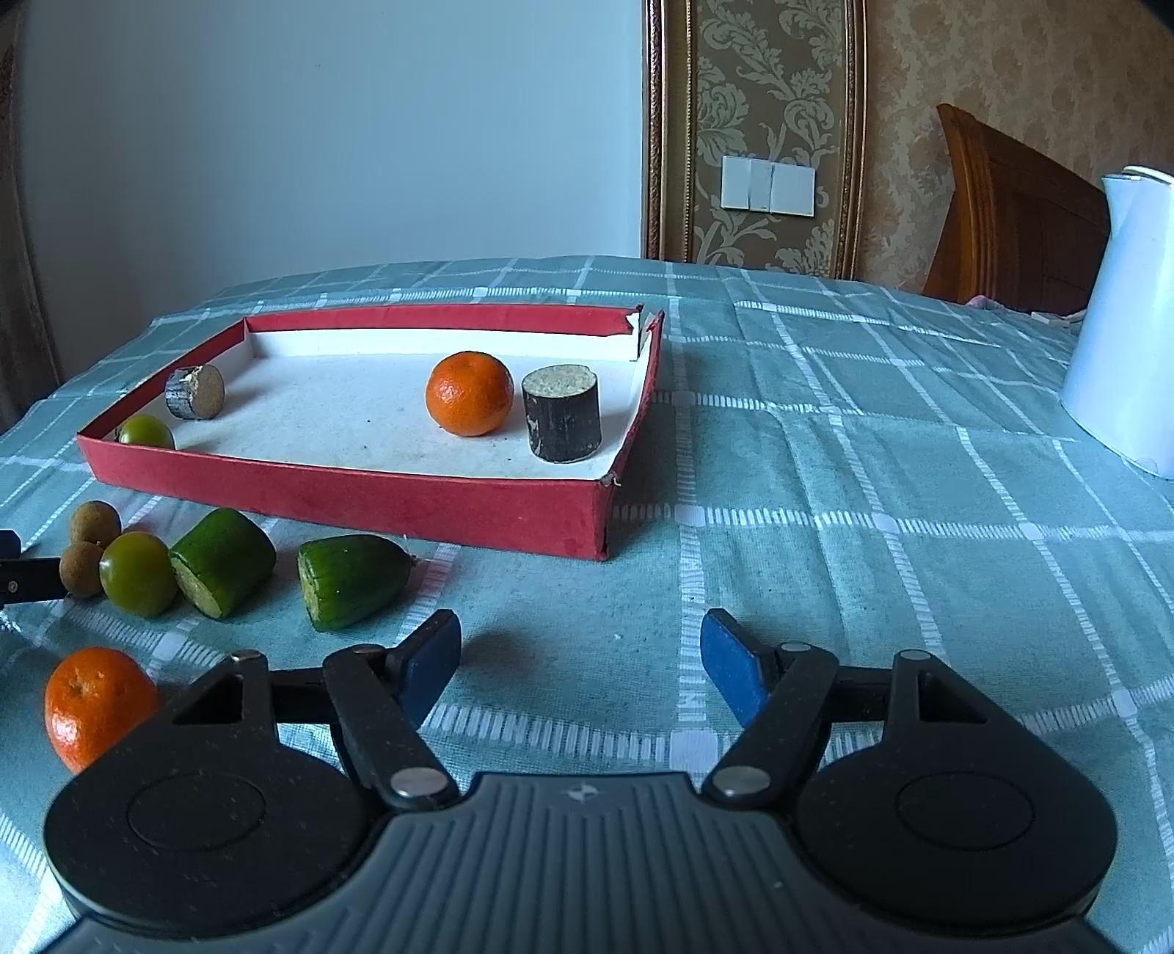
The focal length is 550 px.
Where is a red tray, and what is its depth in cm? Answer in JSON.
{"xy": [323, 432], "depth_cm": 27.6}
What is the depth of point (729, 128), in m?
0.708
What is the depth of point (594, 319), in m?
0.335
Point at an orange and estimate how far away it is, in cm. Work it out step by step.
Position in the image: (470, 385)
Edge pixels: (469, 351), (469, 436)
Apparent size = 436 − 351 = 85 px
True size ≈ 4.2 cm
Depth = focal length × true size ÷ apparent size = 550 × 4.2 ÷ 85 = 27.2 cm
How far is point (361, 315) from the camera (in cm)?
35.6
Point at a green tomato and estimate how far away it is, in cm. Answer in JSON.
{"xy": [136, 574], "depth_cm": 15.3}
